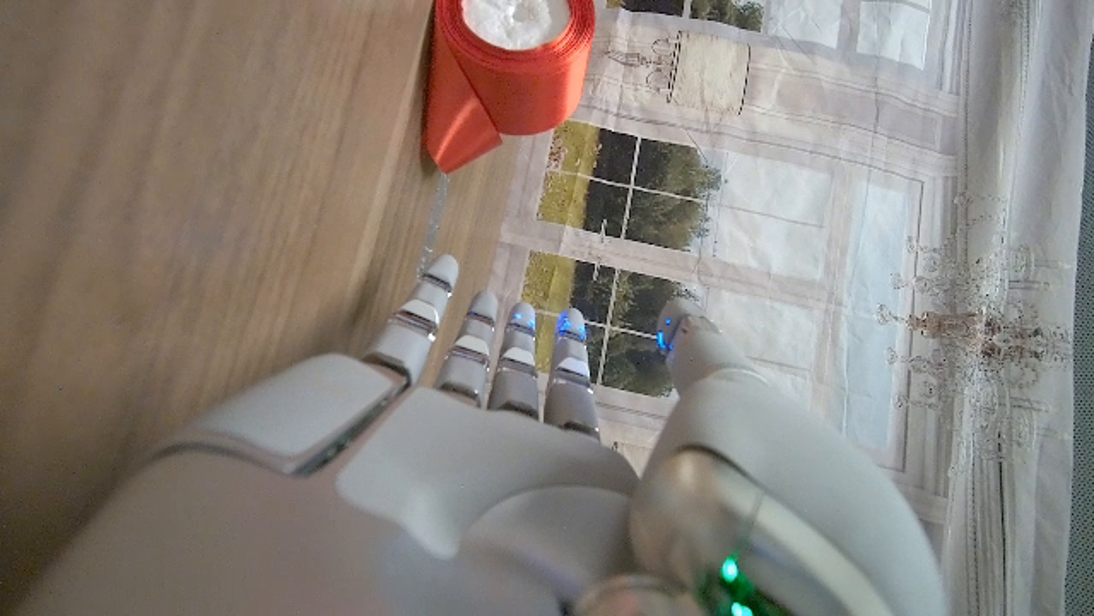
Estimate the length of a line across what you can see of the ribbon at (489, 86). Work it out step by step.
Actual size ~ 8.5 cm
Opposite edges: (429, 86), (582, 86)
Size in pixels = 582 - 429 = 153 px
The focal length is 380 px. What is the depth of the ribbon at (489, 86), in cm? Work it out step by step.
Distance from the camera = focal length * actual size / size in pixels = 380 * 8.5 / 153 = 21.1 cm
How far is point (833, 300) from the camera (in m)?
0.543
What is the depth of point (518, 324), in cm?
17.1
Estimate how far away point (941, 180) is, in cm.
57.5
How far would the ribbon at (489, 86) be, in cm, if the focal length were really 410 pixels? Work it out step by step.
Distance from the camera = focal length * actual size / size in pixels = 410 * 8.5 / 153 = 22.8 cm
